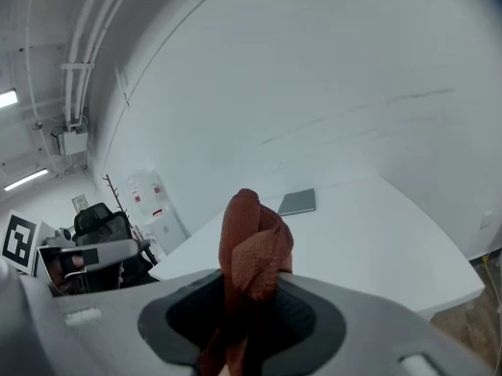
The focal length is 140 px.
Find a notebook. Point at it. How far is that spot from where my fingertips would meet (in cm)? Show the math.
Where the fingertips would meet: pixel (230, 269), depth ~ 10.7 cm
Notebook: pixel (297, 201), depth ~ 64.1 cm
Ahead = object depth - fingertip depth = 64.1 - 10.7 = 53.4 cm
Right of the fingertips ~ 27.7 cm
Down from the fingertips ~ -5.0 cm
Total distance = sqrt(ahead**2 + right**2 + down**2) = sqrt(53.4**2 + 27.7**2 + (-5.0)**2) = 60.4 cm
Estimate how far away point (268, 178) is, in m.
0.811
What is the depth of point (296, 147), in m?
0.675
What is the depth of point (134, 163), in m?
1.597
